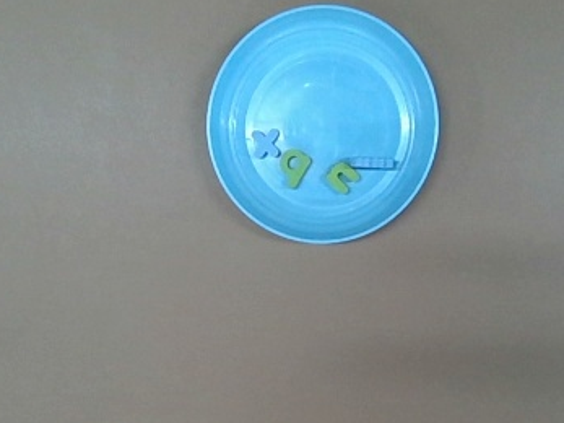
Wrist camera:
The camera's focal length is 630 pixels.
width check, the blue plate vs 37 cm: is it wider no
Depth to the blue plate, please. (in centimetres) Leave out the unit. 55.8
